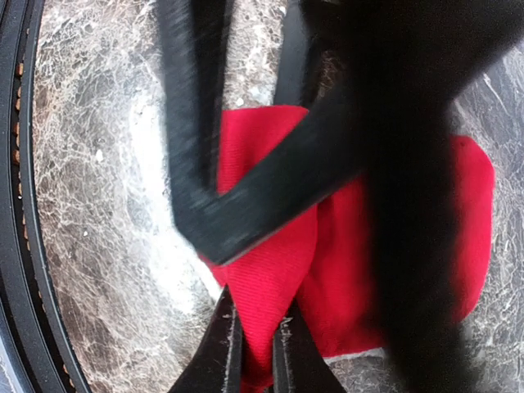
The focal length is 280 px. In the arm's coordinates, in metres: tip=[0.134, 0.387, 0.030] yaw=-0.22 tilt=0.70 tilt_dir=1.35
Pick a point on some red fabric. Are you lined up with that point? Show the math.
Red fabric: at (352, 271)
Spot straight below the gripper: (257, 297)
Offset right in the picture ≈ 0.034 m
Offset up in the picture ≈ 0.005 m
Picture right, in the arm's axes = (cos(yaw), sin(yaw)) = (cos(-0.22), sin(-0.22)) = (0.976, -0.218)
Picture up, in the arm's axes = (-sin(yaw), cos(yaw)) = (0.218, 0.976)
Move = offset right × picture right + offset up × picture up = 0.034 × (0.976, -0.218) + 0.005 × (0.218, 0.976) = (0.034, -0.003) m
Target = tip + move = (0.134, 0.387) + (0.034, -0.003) = (0.168, 0.384) m
Distance to move = √(0.034² + (-0.003)²) = 0.034 m
Lined up (within 0.02 m)? 0.034 ≥ 0.02, so no
